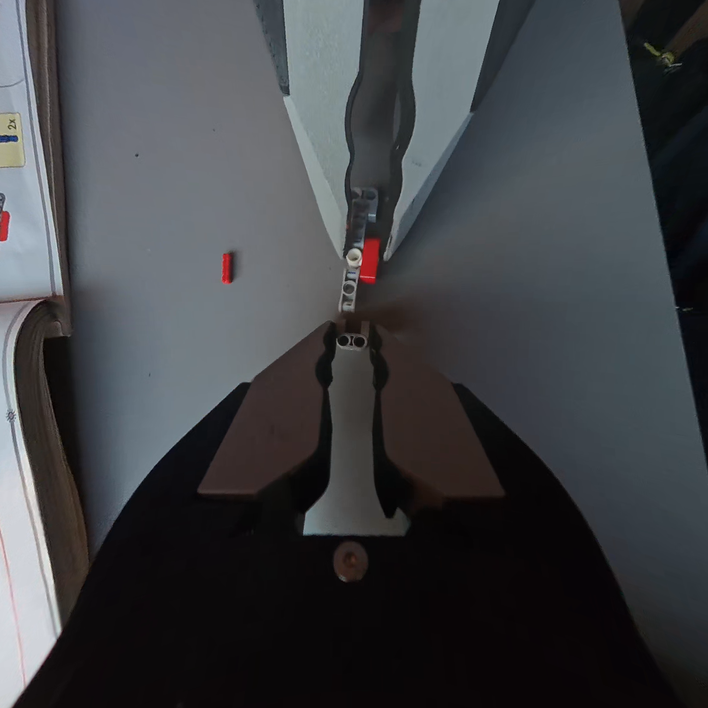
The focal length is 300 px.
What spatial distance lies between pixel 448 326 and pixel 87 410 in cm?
19.7

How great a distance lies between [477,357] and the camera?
15.2 cm

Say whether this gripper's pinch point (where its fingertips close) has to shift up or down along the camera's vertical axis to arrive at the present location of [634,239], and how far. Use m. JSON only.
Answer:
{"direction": "up", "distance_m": 0.043}

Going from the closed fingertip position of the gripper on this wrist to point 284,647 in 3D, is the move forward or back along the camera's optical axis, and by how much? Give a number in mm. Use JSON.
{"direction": "back", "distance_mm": 111}

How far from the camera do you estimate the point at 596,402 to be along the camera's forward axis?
14.7cm

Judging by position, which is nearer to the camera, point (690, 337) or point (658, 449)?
point (658, 449)

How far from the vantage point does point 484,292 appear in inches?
6.04

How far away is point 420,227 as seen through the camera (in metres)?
0.157

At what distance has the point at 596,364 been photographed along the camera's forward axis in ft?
0.487

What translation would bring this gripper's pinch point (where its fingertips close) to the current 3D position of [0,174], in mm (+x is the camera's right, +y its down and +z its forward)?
(-191, -82, 8)

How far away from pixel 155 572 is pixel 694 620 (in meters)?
0.228

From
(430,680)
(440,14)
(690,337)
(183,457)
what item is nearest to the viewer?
(430,680)

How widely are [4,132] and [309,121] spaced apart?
0.186 metres

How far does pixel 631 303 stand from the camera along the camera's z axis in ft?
0.490

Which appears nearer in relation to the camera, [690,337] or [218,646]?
[218,646]

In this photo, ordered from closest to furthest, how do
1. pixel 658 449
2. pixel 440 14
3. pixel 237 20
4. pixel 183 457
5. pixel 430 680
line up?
pixel 430 680 < pixel 183 457 < pixel 440 14 < pixel 658 449 < pixel 237 20

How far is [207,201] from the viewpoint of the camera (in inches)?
6.44

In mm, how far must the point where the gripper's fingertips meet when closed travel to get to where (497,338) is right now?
74

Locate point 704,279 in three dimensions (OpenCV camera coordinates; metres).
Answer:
(0.208, -0.044, 0.176)

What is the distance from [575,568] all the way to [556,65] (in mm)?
230

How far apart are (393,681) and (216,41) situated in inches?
10.57

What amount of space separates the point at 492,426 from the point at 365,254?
100mm

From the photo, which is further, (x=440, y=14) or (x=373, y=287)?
(x=373, y=287)

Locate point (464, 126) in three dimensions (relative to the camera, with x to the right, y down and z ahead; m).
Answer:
(0.041, -0.085, 0.110)

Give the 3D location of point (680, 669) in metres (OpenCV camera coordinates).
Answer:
(0.150, 0.145, 0.137)

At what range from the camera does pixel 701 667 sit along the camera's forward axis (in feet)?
0.448

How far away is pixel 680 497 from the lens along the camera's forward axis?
0.466 ft
